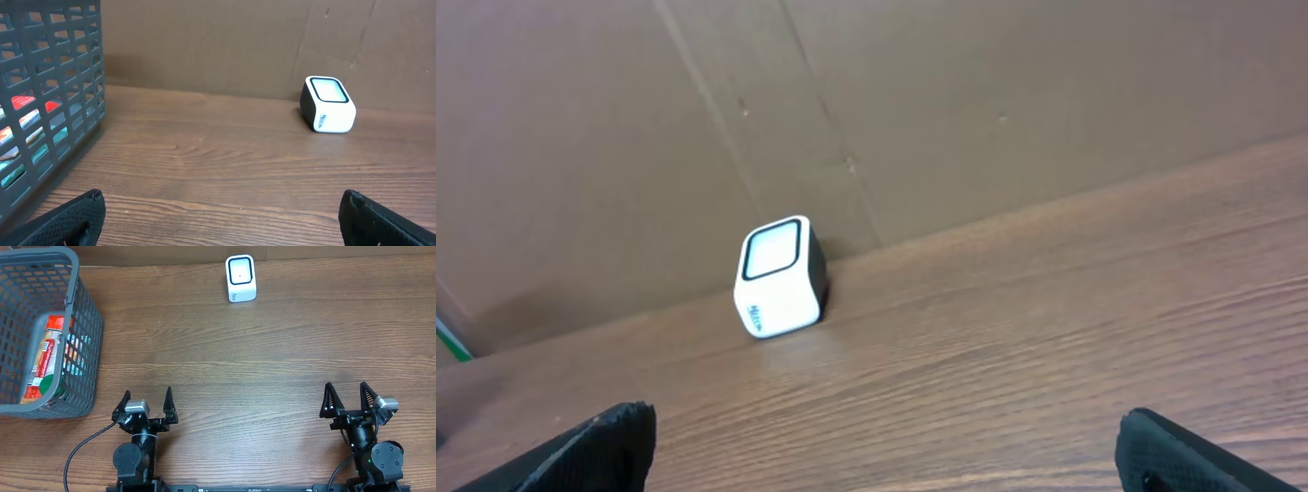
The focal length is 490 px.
How far is the spot at pixel (1284, 439) from me, looking through this camera?
0.245 m
how far between the scanner at pixel (777, 277) and the brown cardboard wall at pixel (1012, 85)
0.332 m
Taking depth into account, what's the distance between the spot at pixel (865, 97) and the spot at pixel (689, 259)?
0.362 m
Identify whichever of the scanner at pixel (777, 277) and the spot at pixel (464, 292) lies farther from the camera.
The spot at pixel (464, 292)
Which of the spot at pixel (689, 259) and the spot at pixel (865, 97) is at the greater distance from the camera?
The spot at pixel (689, 259)
I want to know how far the brown cardboard wall at pixel (1012, 85) is from the camera.
0.540 m
